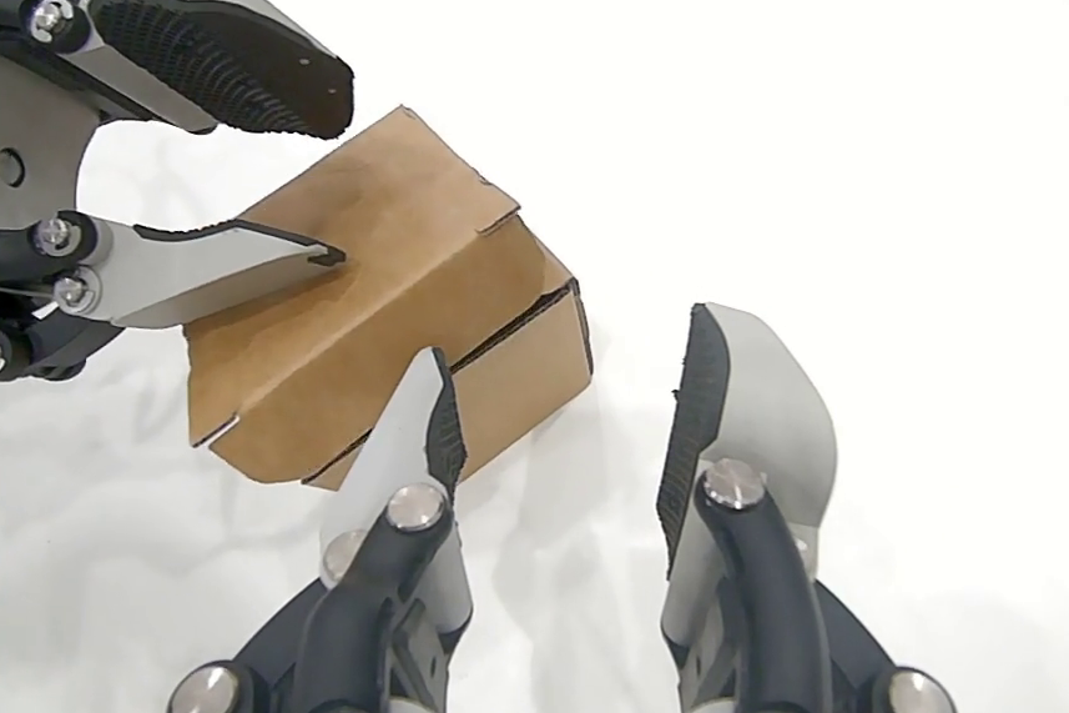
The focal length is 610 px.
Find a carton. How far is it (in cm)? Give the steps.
Pixel: (394, 264)
Opposite edges: (215, 453), (522, 219)
Span in pixels = √((522 − 215)² + (453 − 219)²) = 386 px
Physical span ≈ 8.8 cm
Depth = focal length × physical span ÷ span in pixels = 610 × 8.8 ÷ 386 = 13.9 cm
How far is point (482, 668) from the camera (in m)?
0.203
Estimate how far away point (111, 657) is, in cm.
21.6
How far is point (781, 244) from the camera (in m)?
0.242
